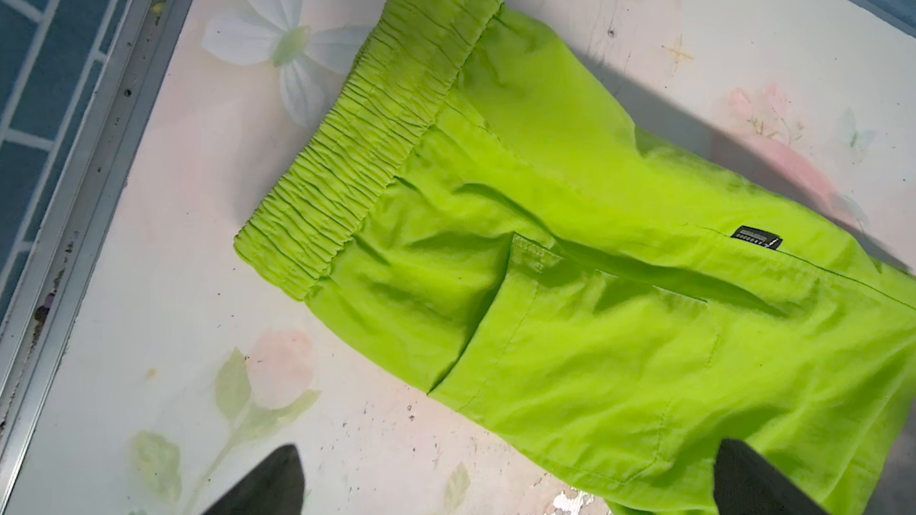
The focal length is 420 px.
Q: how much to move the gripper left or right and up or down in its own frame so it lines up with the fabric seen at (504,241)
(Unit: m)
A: Right 0.001 metres / down 0.054 metres.
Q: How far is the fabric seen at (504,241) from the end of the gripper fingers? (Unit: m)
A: 0.191 metres.
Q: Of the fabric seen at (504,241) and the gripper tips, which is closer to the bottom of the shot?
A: The gripper tips.
